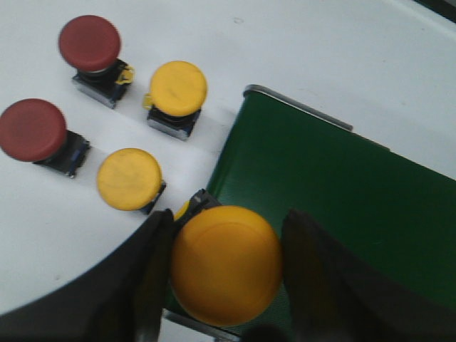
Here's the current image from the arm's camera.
Q: Approaching the round red mushroom-capped button at (x=32, y=122) to sweep it apart from the yellow-capped button at (x=129, y=178): come at it from the right or left, in camera terms?
A: right
Q: Cropping in from just one edge, from which edge, top or bottom, would the yellow-capped button at (x=129, y=178) survive longer than the round red mushroom-capped button at (x=32, y=122)?
A: top
Q: So that the arms' paths don't cross, which object should the right-hand arm in the image handle, the round red mushroom-capped button at (x=32, y=122) or the yellow-capped button at (x=129, y=178)?
A: the yellow-capped button
